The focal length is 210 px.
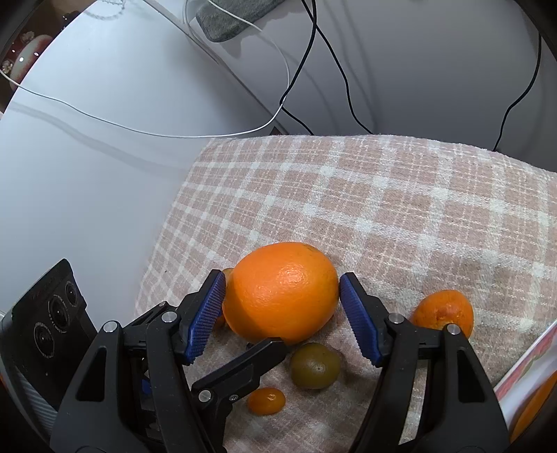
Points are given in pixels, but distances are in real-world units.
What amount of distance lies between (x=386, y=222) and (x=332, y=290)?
66 millimetres

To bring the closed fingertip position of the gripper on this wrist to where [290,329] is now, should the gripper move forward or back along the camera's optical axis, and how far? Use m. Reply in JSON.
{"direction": "back", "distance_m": 0.029}

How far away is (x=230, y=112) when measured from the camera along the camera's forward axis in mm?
387

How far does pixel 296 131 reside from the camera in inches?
18.52

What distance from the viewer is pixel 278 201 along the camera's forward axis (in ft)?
0.661

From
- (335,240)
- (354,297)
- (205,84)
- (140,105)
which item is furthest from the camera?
(205,84)

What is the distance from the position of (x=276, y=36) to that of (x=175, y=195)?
312mm

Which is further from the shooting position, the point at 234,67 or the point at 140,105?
the point at 234,67

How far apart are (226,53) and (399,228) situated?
0.402 metres

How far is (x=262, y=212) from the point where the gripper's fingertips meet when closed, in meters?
0.091

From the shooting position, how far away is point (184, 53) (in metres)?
0.270

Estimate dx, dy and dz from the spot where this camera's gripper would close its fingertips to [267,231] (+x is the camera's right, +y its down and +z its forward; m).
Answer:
(-0.012, -0.026, 0.064)

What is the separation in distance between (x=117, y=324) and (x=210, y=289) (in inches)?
1.92

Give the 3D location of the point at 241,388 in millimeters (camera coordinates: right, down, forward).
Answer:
(-18, 78, 75)

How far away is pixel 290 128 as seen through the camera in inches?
18.51

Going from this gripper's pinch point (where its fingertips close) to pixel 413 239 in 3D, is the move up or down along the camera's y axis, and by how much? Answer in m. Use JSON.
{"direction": "up", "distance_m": 0.023}

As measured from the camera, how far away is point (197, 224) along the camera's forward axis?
0.876 feet

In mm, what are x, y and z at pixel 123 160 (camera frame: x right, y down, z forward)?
(-246, -92, 260)

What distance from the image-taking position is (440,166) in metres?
0.125

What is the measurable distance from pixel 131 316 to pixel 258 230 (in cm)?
32.9

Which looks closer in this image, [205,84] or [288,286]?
[288,286]

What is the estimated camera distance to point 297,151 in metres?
0.210

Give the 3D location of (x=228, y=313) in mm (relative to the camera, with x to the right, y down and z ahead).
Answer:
(-30, 54, 112)

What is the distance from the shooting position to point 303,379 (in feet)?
0.334

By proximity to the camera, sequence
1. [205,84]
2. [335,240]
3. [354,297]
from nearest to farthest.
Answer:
[354,297] → [335,240] → [205,84]

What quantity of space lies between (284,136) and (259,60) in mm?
199

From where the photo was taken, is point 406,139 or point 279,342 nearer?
point 279,342
